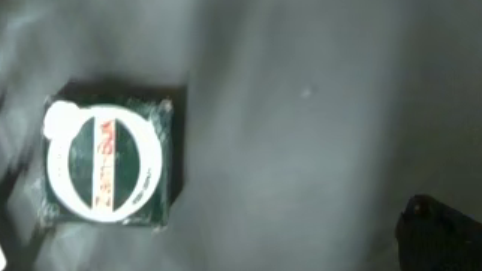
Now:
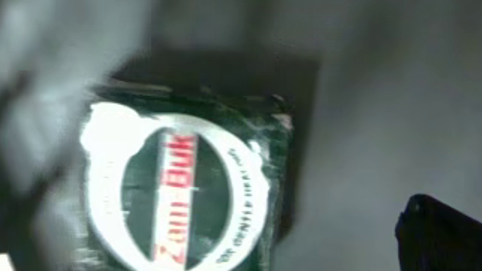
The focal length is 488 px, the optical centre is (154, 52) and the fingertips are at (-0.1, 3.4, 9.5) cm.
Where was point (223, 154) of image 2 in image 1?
[132, 130]
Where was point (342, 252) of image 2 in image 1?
[216, 199]
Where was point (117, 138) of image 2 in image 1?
[65, 126]
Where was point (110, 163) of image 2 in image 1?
[61, 143]
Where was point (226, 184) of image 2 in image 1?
[135, 150]
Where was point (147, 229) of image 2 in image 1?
[87, 186]
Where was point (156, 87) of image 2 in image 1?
[88, 94]
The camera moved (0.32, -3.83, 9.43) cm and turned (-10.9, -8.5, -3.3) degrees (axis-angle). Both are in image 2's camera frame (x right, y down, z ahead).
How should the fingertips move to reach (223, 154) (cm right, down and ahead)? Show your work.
In image 1: (132, 130)
Lens distortion: small
Without the rotation = (132, 130) rotated by (10.9, 8.5, 3.3) degrees = (203, 37)
Shift in y = 37 - 154 = -117 px
Pixels from centre = 37 - 52 = -15 px
Depth = (focal length * move down - pixels from centre * move ahead) / shift = (488 * (-3.83) - (-15) * 9.43) / (-117) = (-1869.04 - (-141.45)) / (-117) = -1727.59 / (-117) = 14.8 cm
Right of the camera = (x - centre x) * depth / focal length = (223 - 154) * 14.8 / 488 = 2.1 cm
Down from the camera = (y - centre y) * depth / focal length = (154 - 52) * 14.8 / 488 = 3.1 cm
From the fingertips = (right, down, depth) - fingertips = (2.1, 3.1, 14.8) - (-0.1, 3.4, 9.5) = (2.2, -0.3, 5.3) cm
Between the fingers? no
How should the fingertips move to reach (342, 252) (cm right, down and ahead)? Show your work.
In image 1: (216, 199)
Lens distortion: small
Without the rotation = (216, 199) rotated by (10.9, 8.5, 3.3) degrees = (282, 110)
Shift in y = 110 - 252 = -142 px
Pixels from centre = 110 - 52 = 58 px
Depth = (focal length * move down - pixels from centre * move ahead) / shift = (488 * (-3.83) - 58 * 9.43) / (-142) = (-1869.04 - 546.94) / (-142) = -2415.98 / (-142) = 17.0 cm
Right of the camera = (x - centre x) * depth / focal length = (342 - 154) * 17.0 / 488 = 6.5 cm
Down from the camera = (y - centre y) * depth / focal length = (252 - 52) * 17.0 / 488 = 7.0 cm
From the fingertips = (right, down, depth) - fingertips = (6.5, 7.0, 17.0) - (-0.1, 3.4, 9.5) = (6.6, 3.6, 7.5) cm
Between the fingers? no
